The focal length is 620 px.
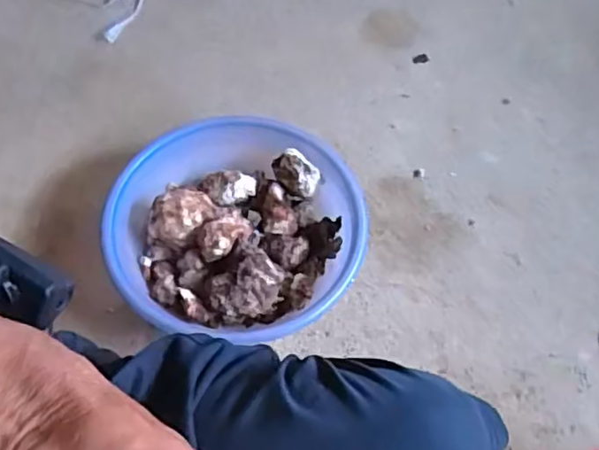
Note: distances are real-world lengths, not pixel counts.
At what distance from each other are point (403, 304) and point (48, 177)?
537 millimetres

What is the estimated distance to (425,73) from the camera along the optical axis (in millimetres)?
984

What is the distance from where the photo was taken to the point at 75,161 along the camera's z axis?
0.906 meters

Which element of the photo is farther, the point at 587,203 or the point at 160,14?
the point at 160,14

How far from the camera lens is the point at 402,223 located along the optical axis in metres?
0.850

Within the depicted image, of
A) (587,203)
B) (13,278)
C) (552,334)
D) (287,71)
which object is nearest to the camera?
(13,278)

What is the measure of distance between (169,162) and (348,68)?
34.3 cm

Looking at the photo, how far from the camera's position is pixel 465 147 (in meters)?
0.913

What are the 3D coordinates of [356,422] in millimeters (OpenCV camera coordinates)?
(27, 93, 293)

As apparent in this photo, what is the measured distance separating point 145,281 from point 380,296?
297mm

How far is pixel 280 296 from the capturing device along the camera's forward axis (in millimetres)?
750

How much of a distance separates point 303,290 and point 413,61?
0.457 meters

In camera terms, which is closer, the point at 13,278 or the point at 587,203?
the point at 13,278

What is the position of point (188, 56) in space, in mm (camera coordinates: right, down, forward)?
(-176, -268, 987)

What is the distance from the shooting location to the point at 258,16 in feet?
3.399

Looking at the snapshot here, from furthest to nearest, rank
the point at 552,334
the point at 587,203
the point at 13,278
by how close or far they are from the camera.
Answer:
the point at 587,203
the point at 552,334
the point at 13,278

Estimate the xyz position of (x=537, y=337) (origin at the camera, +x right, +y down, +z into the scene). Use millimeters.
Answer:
(301, 141, 775)

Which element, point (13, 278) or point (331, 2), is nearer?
point (13, 278)

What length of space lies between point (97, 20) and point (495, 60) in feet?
2.140

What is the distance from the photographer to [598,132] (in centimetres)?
93.1

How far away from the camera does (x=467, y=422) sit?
12.08 inches

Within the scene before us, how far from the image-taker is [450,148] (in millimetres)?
915

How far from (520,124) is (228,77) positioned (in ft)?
1.497
